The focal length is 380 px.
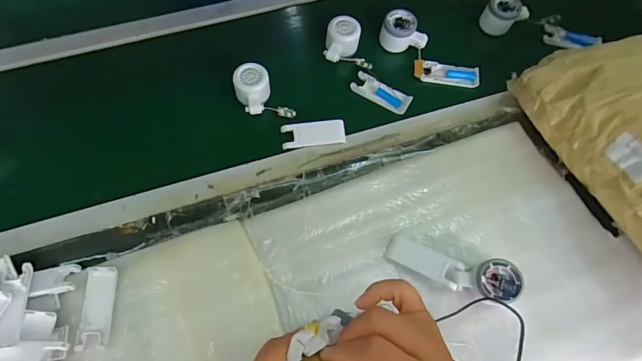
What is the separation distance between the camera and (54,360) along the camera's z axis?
0.467 metres

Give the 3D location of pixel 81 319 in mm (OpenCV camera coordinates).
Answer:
(-318, 184, 488)

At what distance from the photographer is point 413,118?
0.648m

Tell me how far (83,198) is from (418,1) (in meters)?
0.832

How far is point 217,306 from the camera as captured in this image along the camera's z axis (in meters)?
0.511

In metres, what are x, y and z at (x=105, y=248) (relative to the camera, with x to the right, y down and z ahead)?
(-0.313, 0.099, 0.534)

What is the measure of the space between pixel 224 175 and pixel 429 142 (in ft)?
1.111

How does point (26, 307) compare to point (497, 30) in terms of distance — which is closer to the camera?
point (26, 307)

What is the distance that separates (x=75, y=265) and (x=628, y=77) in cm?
77.5

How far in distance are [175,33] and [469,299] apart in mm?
679

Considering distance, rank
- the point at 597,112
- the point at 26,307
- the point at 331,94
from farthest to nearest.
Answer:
1. the point at 331,94
2. the point at 597,112
3. the point at 26,307

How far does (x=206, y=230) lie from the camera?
1.801 ft

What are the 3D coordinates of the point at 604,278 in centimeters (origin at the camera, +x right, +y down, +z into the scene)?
(40.5, 14.1, 56.0)

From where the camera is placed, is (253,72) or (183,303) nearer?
(183,303)

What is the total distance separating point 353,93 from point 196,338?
460 mm

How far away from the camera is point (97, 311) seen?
0.495 metres

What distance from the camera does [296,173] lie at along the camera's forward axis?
0.595 m

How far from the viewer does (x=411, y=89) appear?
26.99 inches

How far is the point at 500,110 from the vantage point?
0.660 metres

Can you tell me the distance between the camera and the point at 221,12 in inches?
28.50

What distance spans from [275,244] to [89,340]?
27.1 centimetres

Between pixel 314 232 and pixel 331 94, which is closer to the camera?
pixel 314 232

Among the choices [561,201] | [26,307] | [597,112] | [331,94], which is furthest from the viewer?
[331,94]
